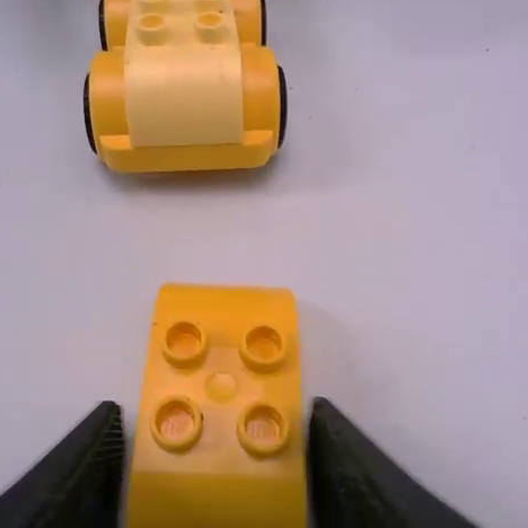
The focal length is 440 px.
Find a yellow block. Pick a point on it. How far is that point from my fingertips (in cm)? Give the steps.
Where the fingertips would meet: at (215, 424), depth: about 9.5 cm
Yellow block: at (219, 431), depth: about 8.4 cm
Forward = object depth - fingertip depth = 8.4 - 9.5 = -1.1 cm
Right of the fingertips: about 0.1 cm
Down from the fingertips: about -0.3 cm
Total distance = sqrt(forward^2 + right^2 + down^2) = sqrt((-1.1)^2 + 0.1^2 + (-0.3)^2) = 1.1 cm
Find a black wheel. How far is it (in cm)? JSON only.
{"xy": [87, 93], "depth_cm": 13.2}
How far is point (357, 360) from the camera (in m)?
0.113
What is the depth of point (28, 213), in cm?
14.1
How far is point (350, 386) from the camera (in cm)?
10.9
